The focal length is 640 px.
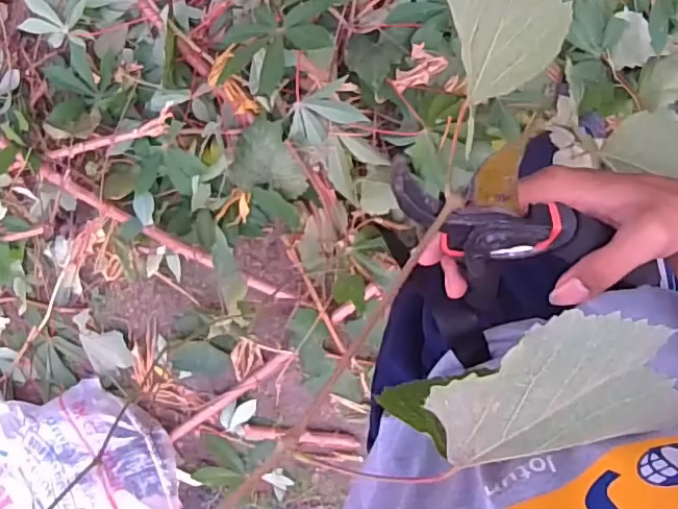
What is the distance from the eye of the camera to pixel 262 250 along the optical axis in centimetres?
144.4

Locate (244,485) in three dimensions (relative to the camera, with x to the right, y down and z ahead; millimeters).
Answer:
(-248, 606, 1587)

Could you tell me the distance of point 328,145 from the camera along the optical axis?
1.31 m

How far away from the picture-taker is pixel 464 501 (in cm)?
29.3

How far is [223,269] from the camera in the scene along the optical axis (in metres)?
1.10

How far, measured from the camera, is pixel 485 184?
0.27m

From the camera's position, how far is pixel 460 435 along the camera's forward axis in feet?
0.77

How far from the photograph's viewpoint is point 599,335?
8.58 inches

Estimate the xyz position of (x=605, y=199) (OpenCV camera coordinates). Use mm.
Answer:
(139, -26, 315)

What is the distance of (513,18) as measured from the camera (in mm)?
281

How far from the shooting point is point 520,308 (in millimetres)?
378
